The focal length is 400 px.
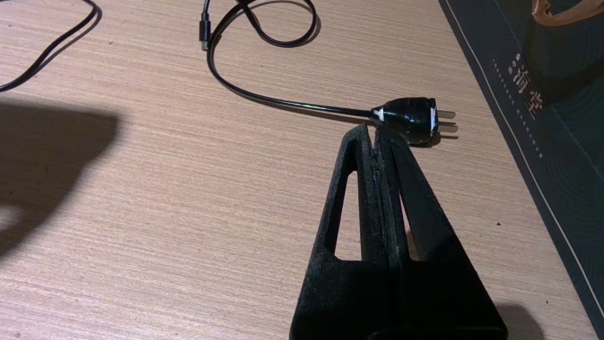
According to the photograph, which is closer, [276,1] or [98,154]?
[98,154]

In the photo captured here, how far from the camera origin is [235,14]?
32.7 centimetres

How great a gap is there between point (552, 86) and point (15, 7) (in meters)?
0.399

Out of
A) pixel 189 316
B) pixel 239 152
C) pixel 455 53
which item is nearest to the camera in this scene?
pixel 189 316

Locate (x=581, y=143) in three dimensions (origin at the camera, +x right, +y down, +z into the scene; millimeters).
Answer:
(141, -13, 187)

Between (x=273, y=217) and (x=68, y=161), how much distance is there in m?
0.130

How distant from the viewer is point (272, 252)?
0.217m

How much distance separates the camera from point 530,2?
0.214 m

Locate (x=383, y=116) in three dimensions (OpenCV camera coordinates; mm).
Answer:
(52, -33, 246)

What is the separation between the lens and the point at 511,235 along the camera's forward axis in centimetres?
22.0

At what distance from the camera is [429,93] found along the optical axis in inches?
11.00

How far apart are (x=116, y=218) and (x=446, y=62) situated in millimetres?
249

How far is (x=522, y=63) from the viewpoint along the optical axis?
0.749 feet

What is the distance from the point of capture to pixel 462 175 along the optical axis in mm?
242

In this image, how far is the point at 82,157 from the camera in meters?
0.253

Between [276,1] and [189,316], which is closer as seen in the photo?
[189,316]

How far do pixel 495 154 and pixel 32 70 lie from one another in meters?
0.324

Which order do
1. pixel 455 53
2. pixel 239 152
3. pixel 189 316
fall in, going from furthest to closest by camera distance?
pixel 455 53, pixel 239 152, pixel 189 316

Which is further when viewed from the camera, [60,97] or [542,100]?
[60,97]

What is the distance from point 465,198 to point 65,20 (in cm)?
32.8

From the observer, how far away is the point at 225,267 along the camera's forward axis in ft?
0.700

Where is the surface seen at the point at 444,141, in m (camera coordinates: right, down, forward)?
(0.095, -0.019, 0.257)

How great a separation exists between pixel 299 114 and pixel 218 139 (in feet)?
0.181
